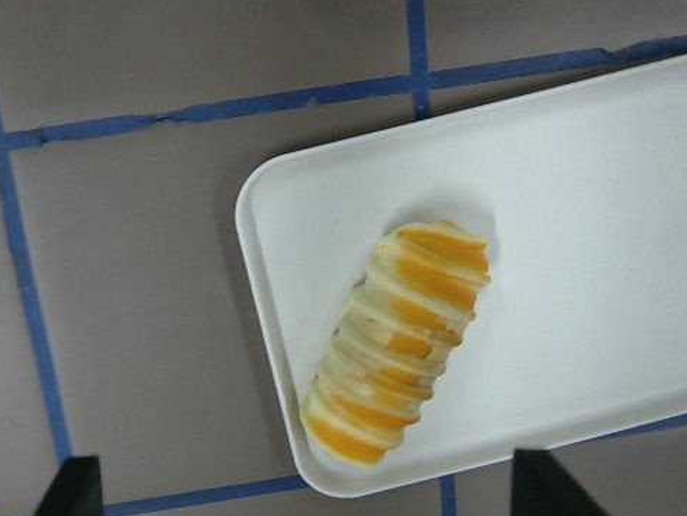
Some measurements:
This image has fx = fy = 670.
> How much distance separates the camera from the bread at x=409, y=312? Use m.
In camera coordinates, the bread at x=409, y=312 has a depth of 0.359 m.
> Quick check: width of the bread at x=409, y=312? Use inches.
The bread at x=409, y=312 has a width of 2.4 in.
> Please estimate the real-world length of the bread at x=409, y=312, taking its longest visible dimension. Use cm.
End to end, the bread at x=409, y=312 spans about 14.5 cm.
